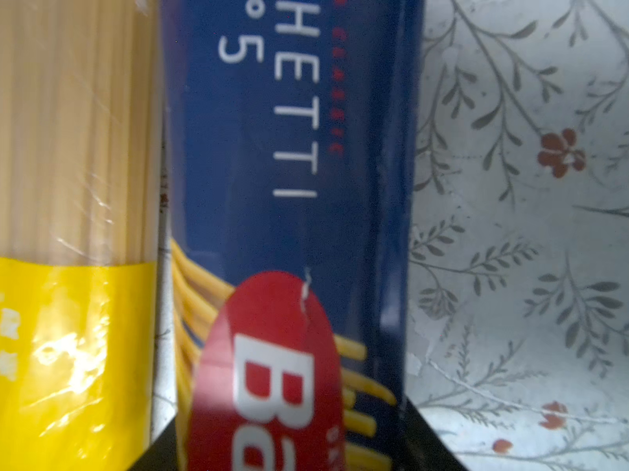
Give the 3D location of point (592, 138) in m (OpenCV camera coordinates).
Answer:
(0.110, -0.036, 0.111)

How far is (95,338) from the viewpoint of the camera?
0.089m

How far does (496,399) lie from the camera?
12.1 cm

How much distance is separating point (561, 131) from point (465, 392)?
10.9 centimetres

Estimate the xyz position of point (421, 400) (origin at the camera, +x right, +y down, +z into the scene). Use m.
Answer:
(0.046, 0.068, 0.120)

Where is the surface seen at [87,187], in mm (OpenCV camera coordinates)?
(-77, -15, 84)

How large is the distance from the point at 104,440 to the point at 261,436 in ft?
0.299

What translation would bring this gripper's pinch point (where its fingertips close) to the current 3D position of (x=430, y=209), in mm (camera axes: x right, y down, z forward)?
(54, -59, 17)

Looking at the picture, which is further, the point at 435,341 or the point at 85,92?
the point at 435,341

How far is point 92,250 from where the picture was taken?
0.086m

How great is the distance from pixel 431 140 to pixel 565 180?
0.056 metres

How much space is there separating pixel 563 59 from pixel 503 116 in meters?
0.030

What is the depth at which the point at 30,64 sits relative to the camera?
0.258ft

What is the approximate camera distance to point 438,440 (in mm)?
59

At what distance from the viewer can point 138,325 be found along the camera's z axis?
0.100 meters

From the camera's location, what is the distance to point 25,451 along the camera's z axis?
3.45 inches

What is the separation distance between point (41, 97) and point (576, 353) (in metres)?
0.222

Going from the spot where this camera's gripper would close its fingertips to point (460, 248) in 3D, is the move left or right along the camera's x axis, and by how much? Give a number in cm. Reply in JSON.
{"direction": "right", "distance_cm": 6.7}

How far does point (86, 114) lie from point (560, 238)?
0.183m

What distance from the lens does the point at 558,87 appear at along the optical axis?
0.109 m

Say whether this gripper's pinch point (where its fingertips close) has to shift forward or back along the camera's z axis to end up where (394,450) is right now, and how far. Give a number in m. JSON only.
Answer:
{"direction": "back", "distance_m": 0.036}

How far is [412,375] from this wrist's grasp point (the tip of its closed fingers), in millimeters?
55

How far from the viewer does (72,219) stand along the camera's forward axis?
0.084 meters

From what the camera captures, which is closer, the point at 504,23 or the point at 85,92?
the point at 85,92
